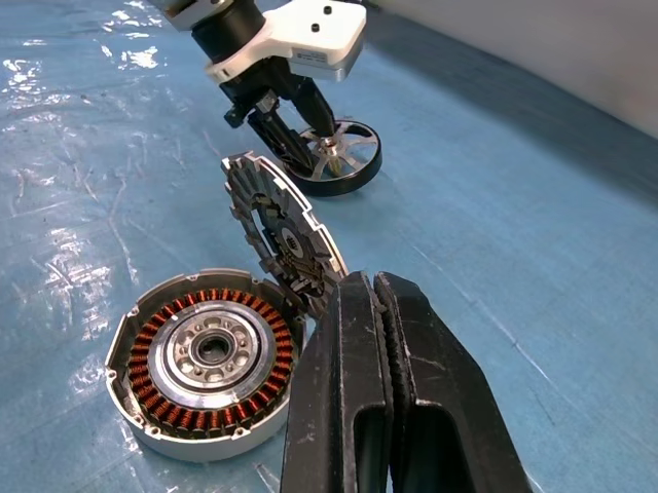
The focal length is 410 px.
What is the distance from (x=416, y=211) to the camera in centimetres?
34.7

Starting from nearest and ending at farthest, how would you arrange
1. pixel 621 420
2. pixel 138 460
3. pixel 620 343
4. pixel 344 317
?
pixel 344 317 → pixel 138 460 → pixel 621 420 → pixel 620 343

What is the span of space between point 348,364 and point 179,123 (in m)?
0.38

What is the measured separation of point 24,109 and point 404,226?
36.1cm

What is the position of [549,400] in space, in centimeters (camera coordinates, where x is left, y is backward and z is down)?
(-13.4, -23.8, 9.0)

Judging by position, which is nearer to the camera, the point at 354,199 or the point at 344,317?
the point at 344,317

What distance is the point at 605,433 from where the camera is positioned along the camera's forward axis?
22.8 centimetres

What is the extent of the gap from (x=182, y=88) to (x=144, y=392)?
0.36 metres

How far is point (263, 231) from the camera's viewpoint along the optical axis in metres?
0.20

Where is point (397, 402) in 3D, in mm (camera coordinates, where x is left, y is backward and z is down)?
(-12, -63, 24)

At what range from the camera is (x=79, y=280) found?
24.9cm

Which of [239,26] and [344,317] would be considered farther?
[239,26]

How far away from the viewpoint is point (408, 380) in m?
0.06

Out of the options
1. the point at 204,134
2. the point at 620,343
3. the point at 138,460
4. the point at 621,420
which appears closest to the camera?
the point at 138,460

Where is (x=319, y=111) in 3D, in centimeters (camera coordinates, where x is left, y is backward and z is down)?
(0.3, -31.6, -10.6)

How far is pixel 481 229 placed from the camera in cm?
34.1

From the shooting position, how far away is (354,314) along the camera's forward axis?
77 mm

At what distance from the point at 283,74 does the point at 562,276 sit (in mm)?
260

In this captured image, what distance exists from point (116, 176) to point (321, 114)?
0.558ft

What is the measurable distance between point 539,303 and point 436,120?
26.3cm

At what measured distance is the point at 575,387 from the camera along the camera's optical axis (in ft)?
0.81

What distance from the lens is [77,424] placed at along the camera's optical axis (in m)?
0.19

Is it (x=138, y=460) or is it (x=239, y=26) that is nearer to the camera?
(x=138, y=460)
